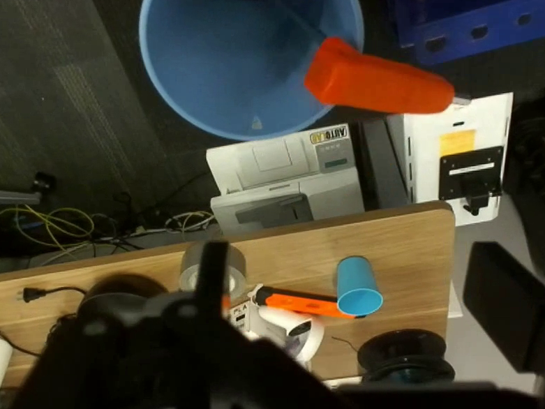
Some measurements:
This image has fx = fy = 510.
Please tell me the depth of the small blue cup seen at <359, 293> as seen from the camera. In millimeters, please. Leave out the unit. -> 819
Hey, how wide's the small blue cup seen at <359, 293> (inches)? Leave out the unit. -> 2.4
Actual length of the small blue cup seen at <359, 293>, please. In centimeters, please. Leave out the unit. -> 9.7
